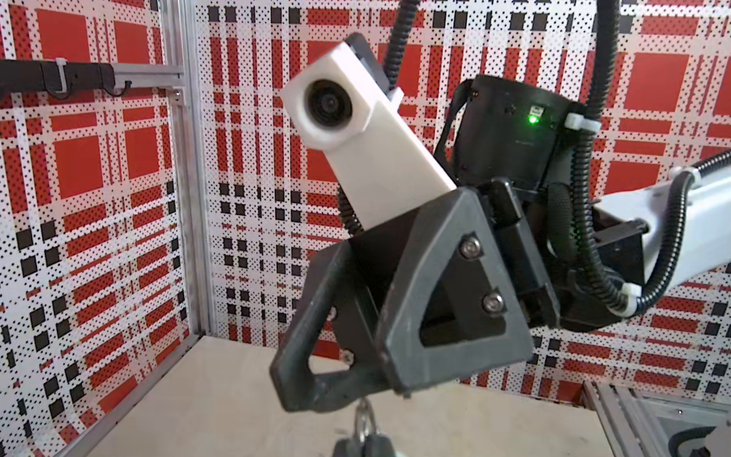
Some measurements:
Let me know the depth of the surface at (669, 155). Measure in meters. Approximately 0.60 meters.
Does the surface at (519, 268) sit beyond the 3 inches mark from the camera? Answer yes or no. yes
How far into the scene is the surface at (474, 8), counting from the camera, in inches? Estimated at 23 inches.
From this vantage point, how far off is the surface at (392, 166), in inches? Roughly 8 inches from the viewpoint.
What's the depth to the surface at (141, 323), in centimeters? Approximately 71 centimeters.
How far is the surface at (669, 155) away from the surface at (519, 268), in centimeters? ~58 centimeters
